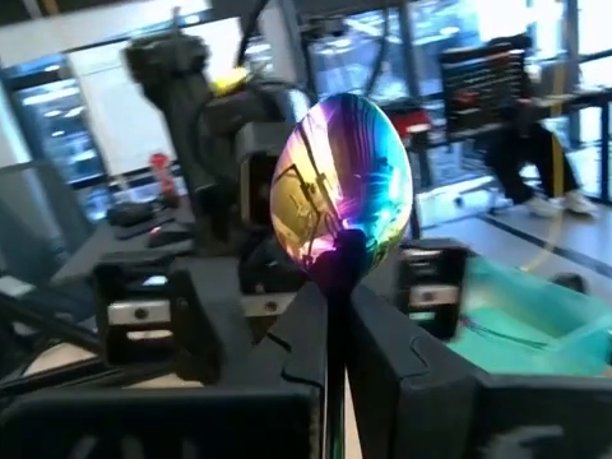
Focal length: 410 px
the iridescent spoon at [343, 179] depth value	0.09 meters
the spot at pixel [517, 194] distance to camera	3.11 meters
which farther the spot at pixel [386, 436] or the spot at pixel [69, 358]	The spot at pixel [69, 358]
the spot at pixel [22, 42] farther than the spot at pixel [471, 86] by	0.73 meters
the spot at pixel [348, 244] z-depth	0.09 meters
